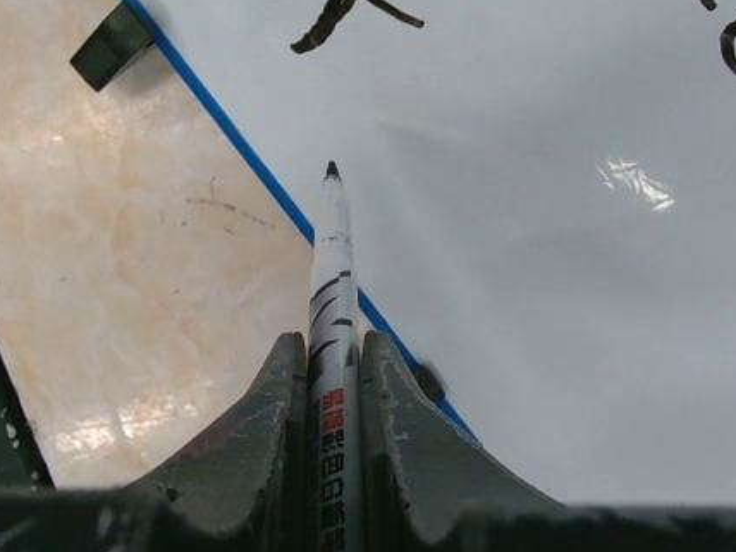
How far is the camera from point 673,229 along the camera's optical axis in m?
0.170

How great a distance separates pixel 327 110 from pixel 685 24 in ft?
0.313

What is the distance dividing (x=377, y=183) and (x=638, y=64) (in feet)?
0.262

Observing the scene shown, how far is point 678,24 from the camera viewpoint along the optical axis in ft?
0.477

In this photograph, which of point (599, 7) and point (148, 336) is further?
point (148, 336)

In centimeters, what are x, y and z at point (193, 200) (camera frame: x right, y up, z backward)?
(-6.2, 2.7, -26.2)

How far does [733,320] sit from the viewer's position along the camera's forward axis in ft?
0.578

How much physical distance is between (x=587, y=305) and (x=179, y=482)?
14.3 centimetres

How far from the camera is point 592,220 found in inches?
7.09

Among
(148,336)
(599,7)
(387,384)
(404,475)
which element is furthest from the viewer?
(148,336)

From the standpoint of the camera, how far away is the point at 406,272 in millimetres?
222

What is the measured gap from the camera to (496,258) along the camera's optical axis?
0.661ft

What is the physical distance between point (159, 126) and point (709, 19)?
7.09 inches

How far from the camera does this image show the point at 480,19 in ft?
0.541

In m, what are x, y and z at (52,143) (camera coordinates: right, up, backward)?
(-0.110, 0.046, -0.255)

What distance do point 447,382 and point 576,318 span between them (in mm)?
53

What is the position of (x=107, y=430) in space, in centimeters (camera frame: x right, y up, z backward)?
(-9.6, -5.7, -27.5)

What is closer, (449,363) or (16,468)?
(449,363)

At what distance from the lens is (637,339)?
19.4 centimetres

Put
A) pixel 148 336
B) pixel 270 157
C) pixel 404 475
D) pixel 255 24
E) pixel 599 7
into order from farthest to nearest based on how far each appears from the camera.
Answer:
pixel 148 336 → pixel 270 157 → pixel 255 24 → pixel 599 7 → pixel 404 475

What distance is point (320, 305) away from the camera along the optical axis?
5.79 inches

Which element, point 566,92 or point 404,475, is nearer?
point 404,475
